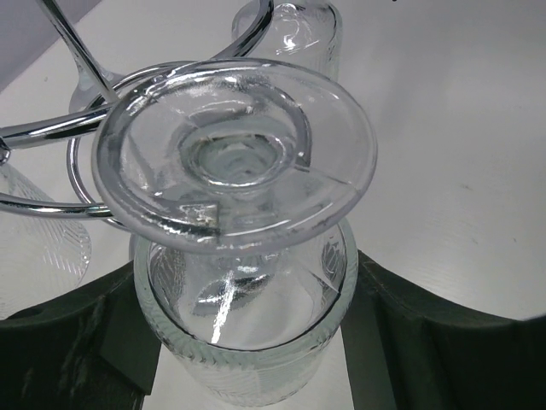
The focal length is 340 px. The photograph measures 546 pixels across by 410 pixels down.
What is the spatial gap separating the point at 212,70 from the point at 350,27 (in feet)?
1.536

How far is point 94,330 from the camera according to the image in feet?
0.230

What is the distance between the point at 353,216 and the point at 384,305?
0.879 feet

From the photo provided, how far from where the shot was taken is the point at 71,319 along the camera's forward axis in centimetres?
6.8

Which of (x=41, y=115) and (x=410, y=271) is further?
(x=41, y=115)

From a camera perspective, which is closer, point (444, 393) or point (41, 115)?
point (444, 393)

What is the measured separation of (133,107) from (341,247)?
77 mm

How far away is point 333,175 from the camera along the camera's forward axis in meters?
0.091

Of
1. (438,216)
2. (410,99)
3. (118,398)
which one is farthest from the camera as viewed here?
(410,99)

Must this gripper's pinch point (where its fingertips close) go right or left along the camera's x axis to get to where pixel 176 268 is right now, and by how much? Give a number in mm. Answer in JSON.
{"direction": "left", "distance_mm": 27}

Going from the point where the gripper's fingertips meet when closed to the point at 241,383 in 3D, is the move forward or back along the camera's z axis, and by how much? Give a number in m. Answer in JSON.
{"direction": "back", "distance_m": 0.055}

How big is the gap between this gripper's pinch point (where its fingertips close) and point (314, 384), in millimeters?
179

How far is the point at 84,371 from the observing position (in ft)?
0.217

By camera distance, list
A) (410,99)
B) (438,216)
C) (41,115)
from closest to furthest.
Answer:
(438,216)
(410,99)
(41,115)

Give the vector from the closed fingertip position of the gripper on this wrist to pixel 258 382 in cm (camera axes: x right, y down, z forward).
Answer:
(0.2, 3.1, -5.4)

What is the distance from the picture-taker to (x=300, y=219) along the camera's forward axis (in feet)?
0.278

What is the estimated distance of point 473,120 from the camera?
1.287 feet

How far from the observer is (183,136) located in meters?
0.096

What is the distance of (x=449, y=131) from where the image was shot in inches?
15.26

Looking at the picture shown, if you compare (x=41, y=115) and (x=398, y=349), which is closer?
(x=398, y=349)

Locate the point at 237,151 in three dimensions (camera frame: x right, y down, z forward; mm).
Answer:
(-11, -17, 98)

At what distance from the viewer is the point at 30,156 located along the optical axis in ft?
1.347

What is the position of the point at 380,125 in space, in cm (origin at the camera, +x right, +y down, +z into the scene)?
(12.5, -10.0, 39.8)

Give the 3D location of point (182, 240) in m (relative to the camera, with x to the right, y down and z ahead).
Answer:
(-0.021, 0.007, 0.077)

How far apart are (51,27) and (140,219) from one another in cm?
61.8

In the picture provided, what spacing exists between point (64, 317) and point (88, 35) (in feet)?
1.973

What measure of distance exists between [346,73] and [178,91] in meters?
0.393
